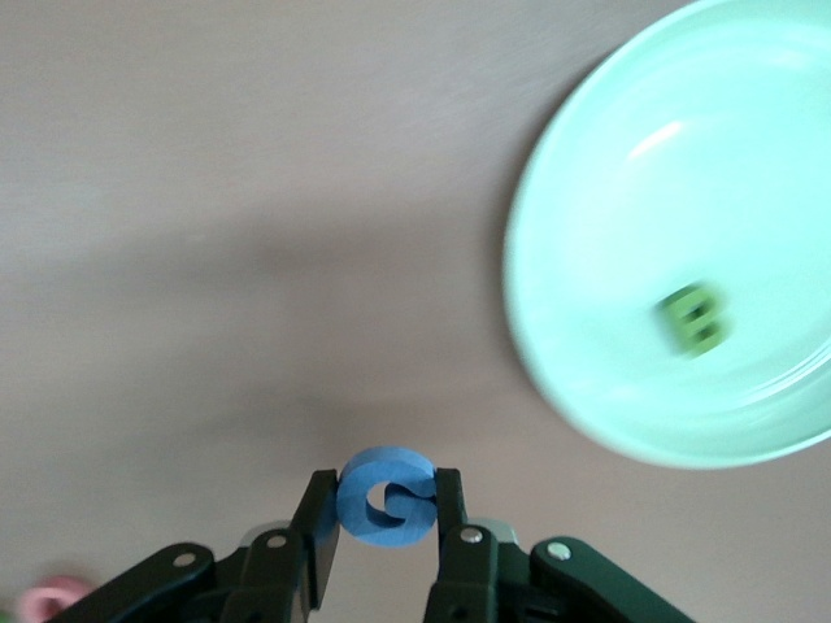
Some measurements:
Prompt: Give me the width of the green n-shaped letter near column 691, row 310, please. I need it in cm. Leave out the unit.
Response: 2

